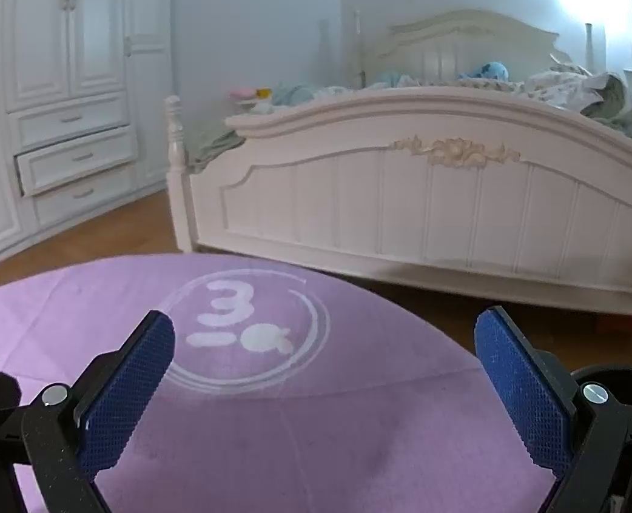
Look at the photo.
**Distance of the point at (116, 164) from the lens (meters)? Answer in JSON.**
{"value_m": 2.10}

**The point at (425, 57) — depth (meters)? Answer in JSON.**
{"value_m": 2.48}

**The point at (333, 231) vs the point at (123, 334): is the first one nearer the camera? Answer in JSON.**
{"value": false}

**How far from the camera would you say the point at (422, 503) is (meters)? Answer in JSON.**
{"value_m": 0.15}

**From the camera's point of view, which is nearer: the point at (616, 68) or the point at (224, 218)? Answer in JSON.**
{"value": "point at (224, 218)"}

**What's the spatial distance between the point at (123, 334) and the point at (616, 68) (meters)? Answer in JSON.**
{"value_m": 3.15}

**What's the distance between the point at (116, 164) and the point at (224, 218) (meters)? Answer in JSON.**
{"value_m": 1.34}

